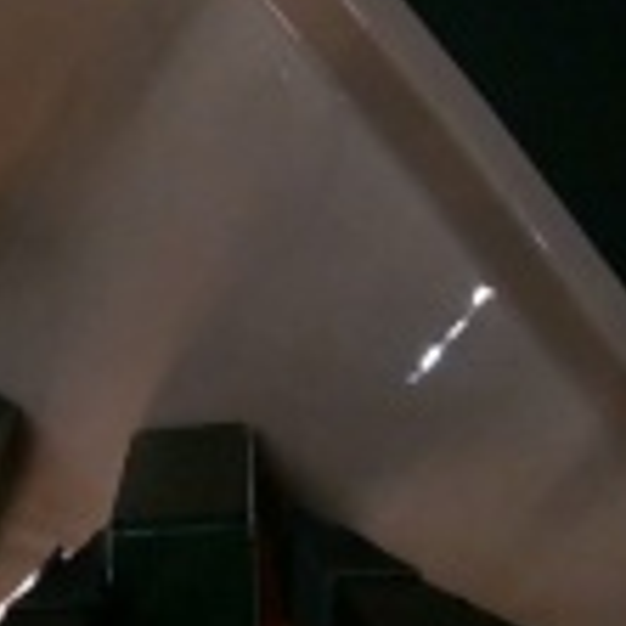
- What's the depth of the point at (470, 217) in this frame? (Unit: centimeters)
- approx. 15.5 cm
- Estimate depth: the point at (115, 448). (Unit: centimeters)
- approx. 15.6 cm
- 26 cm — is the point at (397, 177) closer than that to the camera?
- yes
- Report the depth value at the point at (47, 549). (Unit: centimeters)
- approx. 15.6 cm
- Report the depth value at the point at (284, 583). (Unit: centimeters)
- approx. 14.4 cm
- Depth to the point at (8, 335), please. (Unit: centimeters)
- approx. 15.2 cm
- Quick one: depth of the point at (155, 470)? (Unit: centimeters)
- approx. 13.5 cm
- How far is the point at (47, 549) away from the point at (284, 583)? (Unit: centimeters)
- approx. 4.6 cm
